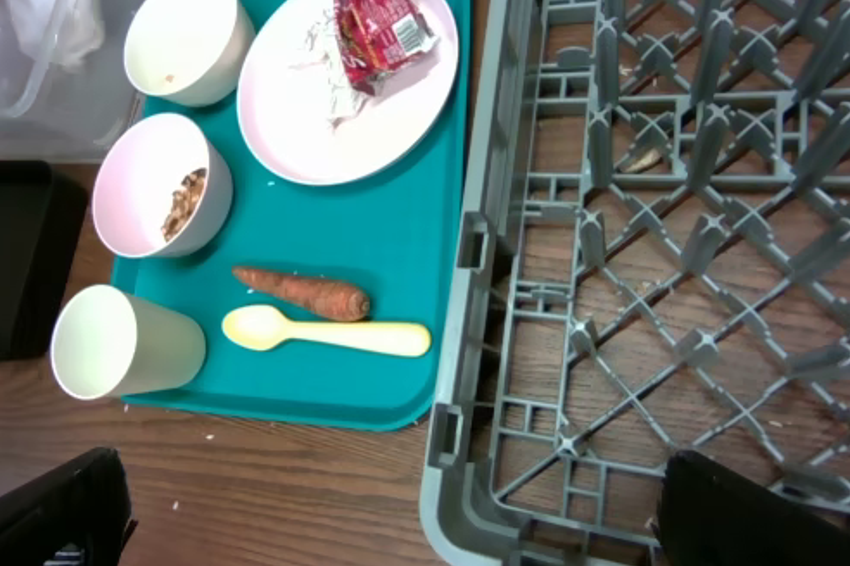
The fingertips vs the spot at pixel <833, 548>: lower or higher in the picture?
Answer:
Higher
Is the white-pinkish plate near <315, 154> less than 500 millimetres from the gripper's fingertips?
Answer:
Yep
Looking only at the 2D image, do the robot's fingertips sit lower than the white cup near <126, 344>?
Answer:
Yep
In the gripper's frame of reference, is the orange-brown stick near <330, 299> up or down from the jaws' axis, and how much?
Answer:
Down: 104 millimetres
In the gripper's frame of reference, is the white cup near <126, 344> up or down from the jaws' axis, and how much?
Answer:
Down: 124 millimetres
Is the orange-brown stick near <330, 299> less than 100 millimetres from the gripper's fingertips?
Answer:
Nope
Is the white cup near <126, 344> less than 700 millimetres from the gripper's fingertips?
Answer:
Yep
